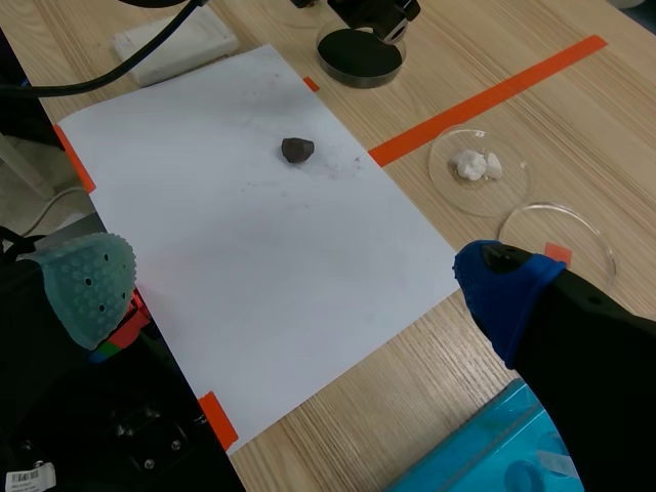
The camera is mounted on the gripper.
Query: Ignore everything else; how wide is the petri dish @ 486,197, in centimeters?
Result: About 9.3 cm, judging by the image.
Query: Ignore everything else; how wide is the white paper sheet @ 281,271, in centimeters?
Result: About 21.1 cm, judging by the image.
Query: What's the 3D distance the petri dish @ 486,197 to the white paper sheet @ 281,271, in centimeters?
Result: It comes to 18.4 cm.
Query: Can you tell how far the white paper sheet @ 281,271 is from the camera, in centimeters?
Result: Its depth is about 29.7 cm.
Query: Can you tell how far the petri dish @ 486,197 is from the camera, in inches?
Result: I'd say 13.4 in.
